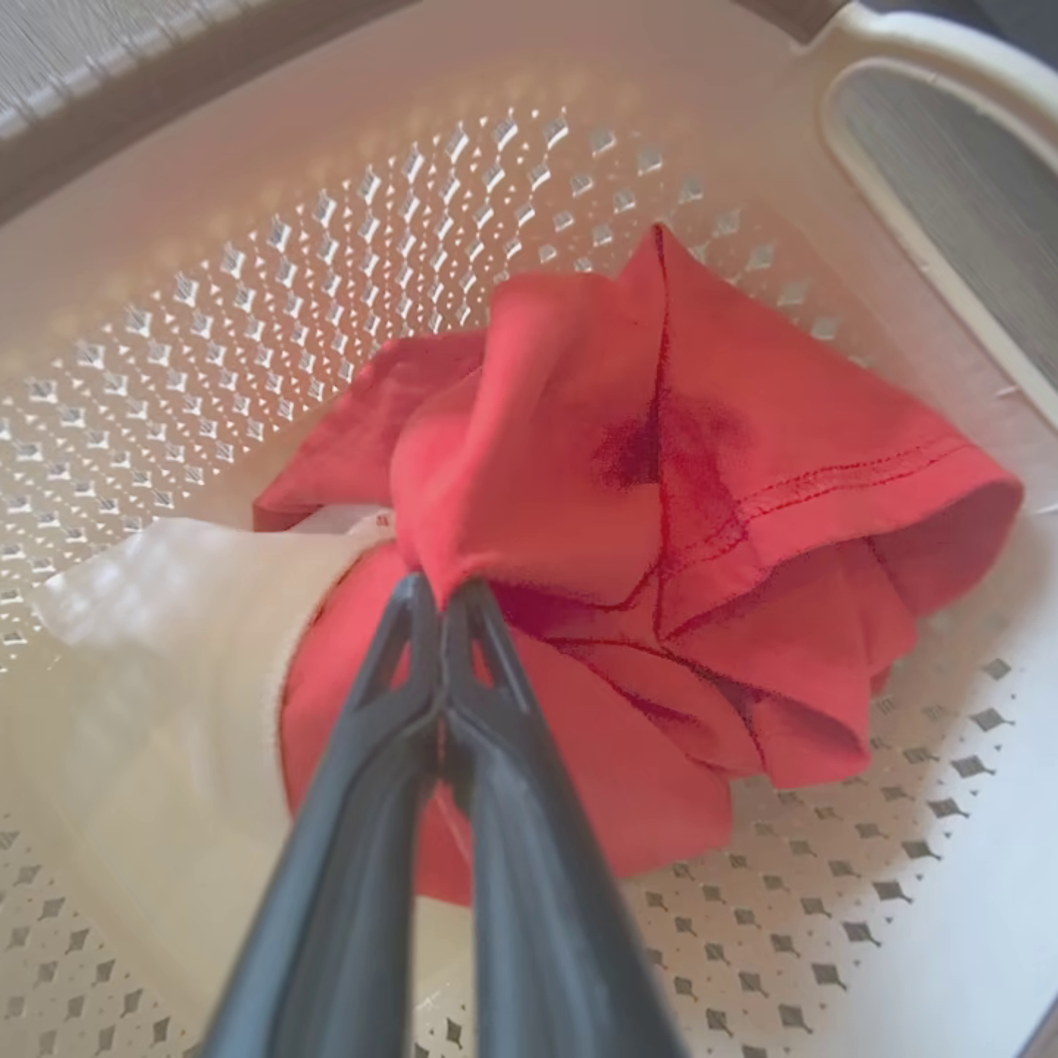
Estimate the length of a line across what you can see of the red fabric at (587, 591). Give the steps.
True size ≈ 17.5 cm
Edges: (328, 416), (855, 772)
Size in the image = √((855 − 328)² + (772 − 416)²) = 636 px
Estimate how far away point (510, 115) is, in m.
0.157
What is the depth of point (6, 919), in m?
0.206
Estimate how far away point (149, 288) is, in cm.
14.4
